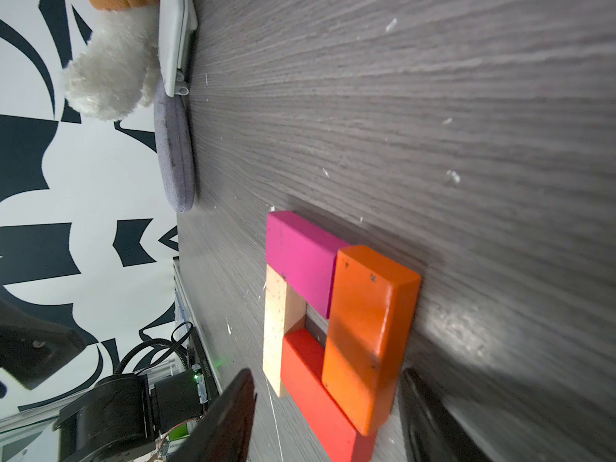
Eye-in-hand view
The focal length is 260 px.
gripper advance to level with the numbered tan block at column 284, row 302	5 centimeters
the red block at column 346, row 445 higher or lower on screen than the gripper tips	lower
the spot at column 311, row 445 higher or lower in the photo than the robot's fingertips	lower
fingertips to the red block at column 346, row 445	3 centimeters
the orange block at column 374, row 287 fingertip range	4 centimeters
